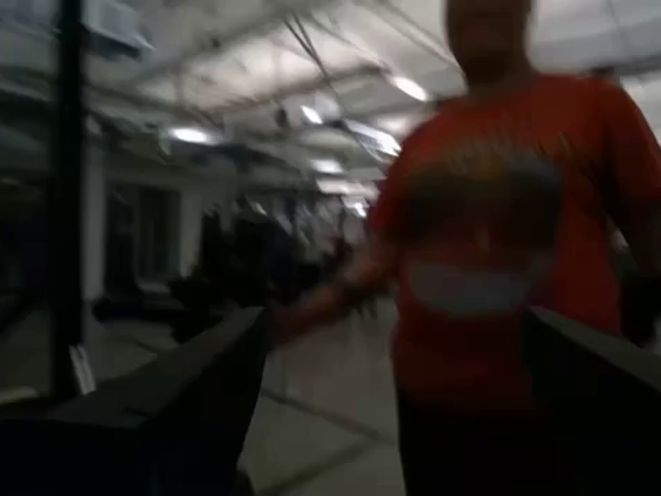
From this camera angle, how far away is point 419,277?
707mm

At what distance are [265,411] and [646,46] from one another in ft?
13.20

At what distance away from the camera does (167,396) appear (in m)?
0.07

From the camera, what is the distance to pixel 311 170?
199.92 inches

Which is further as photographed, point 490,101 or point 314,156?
point 314,156

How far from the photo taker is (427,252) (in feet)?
2.31

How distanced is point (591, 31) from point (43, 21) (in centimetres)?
444.8

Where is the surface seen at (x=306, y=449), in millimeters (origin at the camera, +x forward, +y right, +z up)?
(2346, -125, -1065)

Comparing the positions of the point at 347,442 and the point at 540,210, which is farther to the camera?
the point at 347,442

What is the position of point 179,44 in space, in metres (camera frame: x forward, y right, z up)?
(4.129, -1.362, 1.841)

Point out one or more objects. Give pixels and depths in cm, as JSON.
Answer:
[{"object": "orange shirt", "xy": [521, 234], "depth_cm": 63.1}]

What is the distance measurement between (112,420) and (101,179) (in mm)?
5227

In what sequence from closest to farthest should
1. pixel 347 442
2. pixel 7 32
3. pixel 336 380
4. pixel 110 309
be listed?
pixel 110 309, pixel 347 442, pixel 336 380, pixel 7 32

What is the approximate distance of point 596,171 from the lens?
61.2 centimetres

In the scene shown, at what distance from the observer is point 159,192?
490.4 centimetres

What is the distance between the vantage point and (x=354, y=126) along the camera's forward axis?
5042 mm

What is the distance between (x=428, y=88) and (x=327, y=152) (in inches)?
53.10

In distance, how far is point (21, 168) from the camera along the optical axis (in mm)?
4339
